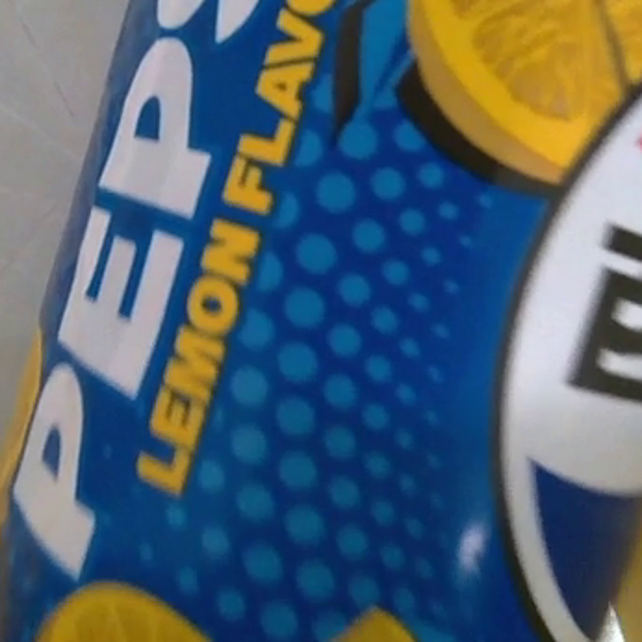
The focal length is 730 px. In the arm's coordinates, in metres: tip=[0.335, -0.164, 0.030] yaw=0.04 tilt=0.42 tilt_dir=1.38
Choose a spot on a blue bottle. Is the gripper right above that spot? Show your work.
Blue bottle: pixel (381, 279)
Where the gripper would land: (264, 537)
Gap right in the picture ≈ 0.006 m
Gap up in the picture ≈ 0.036 m
Picture right, in the arm's axes = (cos(yaw), sin(yaw)) = (cos(0.04), sin(0.04)) = (0.999, 0.040)
Picture up, in the arm's axes = (-sin(yaw), cos(yaw)) = (-0.040, 0.999)
Move = gap right * picture right + gap up * picture up = 0.006 * (0.999, 0.040) + 0.036 * (-0.040, 0.999) = (0.005, 0.036) m
Goal = tip + move = (0.335, -0.164) + (0.005, 0.036) = (0.340, -0.128) m
Distance to move = sqrt(0.005^2 + 0.036^2) = 0.036 m
Lined up (within 0.02 m)? 0.036 >= 0.02, so no
